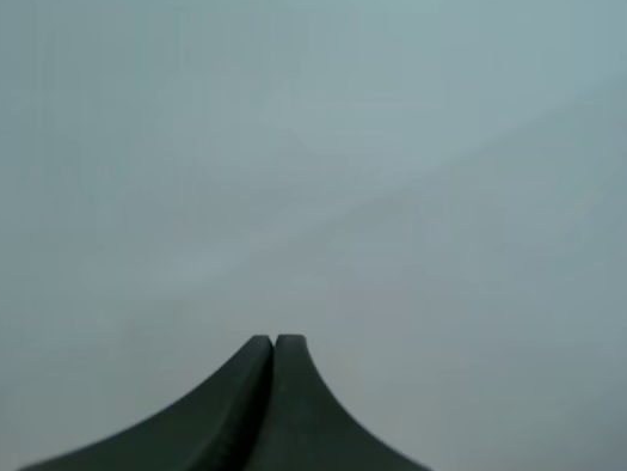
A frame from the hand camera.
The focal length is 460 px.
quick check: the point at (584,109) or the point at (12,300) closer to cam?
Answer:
the point at (584,109)
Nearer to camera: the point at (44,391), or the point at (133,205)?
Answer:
the point at (133,205)
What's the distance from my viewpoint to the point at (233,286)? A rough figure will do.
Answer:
24 cm
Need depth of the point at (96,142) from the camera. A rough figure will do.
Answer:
20 cm
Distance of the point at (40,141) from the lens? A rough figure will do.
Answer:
20 cm
